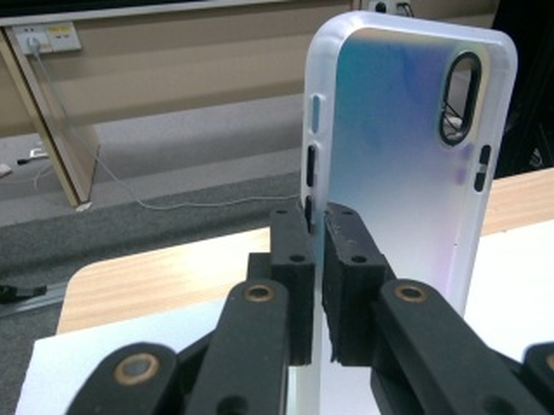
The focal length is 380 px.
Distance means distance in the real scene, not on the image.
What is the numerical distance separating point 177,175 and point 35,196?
613 millimetres

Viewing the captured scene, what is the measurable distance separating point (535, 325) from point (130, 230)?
1.380 metres

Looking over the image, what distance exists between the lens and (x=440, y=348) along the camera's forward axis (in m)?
0.050

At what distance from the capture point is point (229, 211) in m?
1.508

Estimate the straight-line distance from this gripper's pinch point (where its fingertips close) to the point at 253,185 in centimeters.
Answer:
153.7

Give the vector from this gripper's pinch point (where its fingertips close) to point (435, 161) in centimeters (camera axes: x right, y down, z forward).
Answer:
(4.2, -2.3, 0.9)

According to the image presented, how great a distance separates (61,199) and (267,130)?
1.058 meters

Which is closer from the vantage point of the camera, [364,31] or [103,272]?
[364,31]

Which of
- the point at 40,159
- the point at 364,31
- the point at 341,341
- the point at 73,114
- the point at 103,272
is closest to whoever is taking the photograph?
the point at 341,341

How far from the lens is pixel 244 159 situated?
182.6 centimetres

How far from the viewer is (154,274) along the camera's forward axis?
36.1 cm

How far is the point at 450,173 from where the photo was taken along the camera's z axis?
0.411 feet

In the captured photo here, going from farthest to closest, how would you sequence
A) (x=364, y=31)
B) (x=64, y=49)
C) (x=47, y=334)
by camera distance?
1. (x=64, y=49)
2. (x=47, y=334)
3. (x=364, y=31)

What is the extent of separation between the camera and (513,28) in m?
1.161

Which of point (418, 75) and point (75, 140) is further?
point (75, 140)

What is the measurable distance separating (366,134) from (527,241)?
312 millimetres

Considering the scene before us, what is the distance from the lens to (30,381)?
0.255 meters

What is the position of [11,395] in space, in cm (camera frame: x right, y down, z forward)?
(-67.2, 47.5, 94.7)

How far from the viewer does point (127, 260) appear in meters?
0.380

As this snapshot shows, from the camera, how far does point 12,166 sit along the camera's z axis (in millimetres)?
1827

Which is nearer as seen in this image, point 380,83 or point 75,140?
point 380,83

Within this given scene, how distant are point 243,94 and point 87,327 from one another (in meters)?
1.345

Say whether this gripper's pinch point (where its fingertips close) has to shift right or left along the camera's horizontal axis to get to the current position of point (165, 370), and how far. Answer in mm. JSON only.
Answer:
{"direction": "left", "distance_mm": 26}

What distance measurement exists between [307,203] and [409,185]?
0.044 metres

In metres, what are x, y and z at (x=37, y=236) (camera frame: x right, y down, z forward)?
(-0.911, 0.109, 1.426)

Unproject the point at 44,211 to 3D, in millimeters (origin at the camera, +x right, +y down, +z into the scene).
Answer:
(-960, 18, 1549)

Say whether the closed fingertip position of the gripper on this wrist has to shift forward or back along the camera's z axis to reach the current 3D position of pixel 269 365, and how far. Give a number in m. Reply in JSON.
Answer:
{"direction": "back", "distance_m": 0.064}
